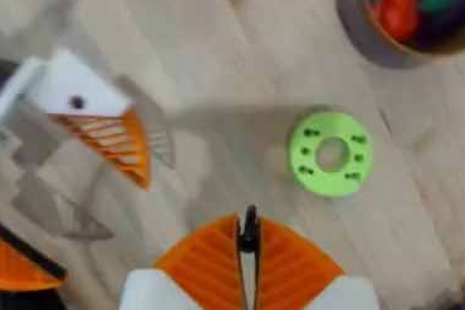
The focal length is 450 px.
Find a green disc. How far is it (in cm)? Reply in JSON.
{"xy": [326, 124], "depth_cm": 46.4}
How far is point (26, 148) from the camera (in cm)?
46.1
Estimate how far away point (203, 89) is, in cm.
46.3
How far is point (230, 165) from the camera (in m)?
0.48
